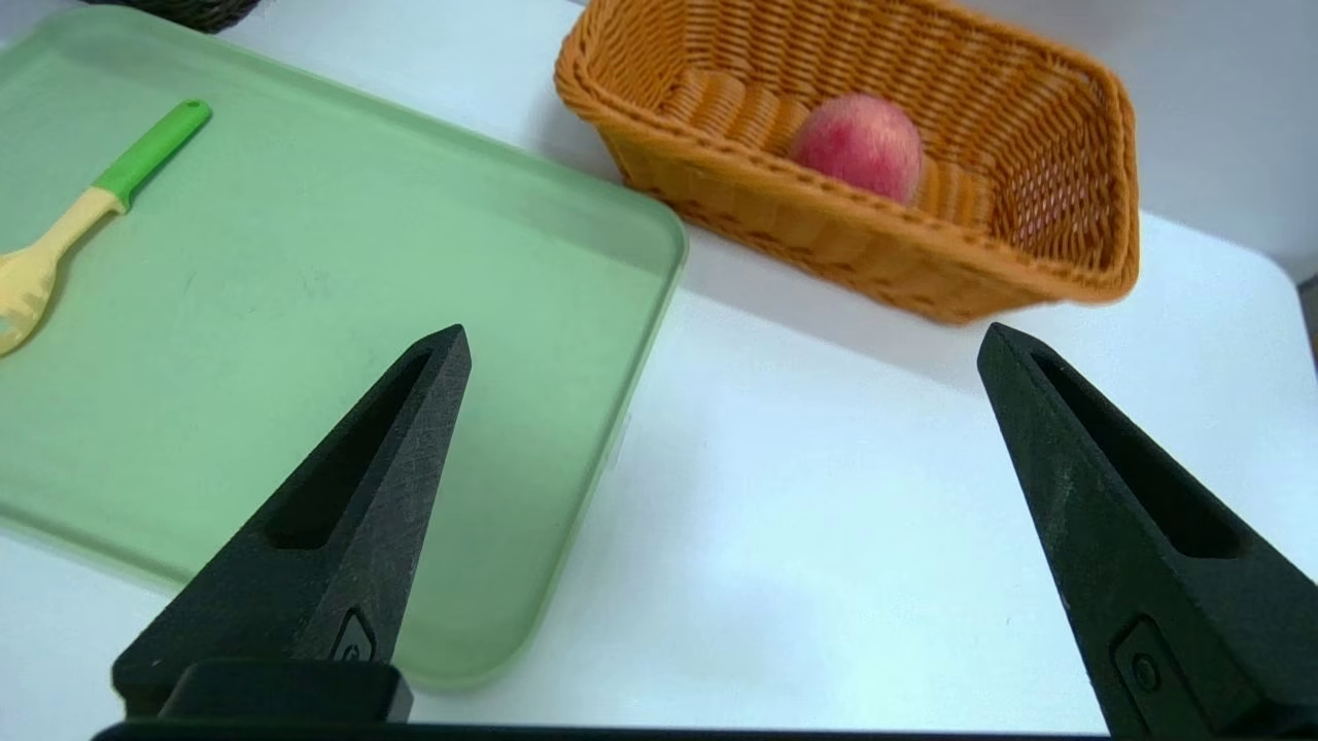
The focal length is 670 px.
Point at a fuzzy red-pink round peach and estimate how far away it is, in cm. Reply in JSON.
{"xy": [858, 137], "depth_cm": 33.8}
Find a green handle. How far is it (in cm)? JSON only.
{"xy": [176, 127], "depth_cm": 34.7}
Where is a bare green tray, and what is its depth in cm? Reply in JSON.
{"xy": [341, 227], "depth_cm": 34.8}
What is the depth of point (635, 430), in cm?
32.3
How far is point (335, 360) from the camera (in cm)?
31.3
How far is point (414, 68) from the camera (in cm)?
42.0
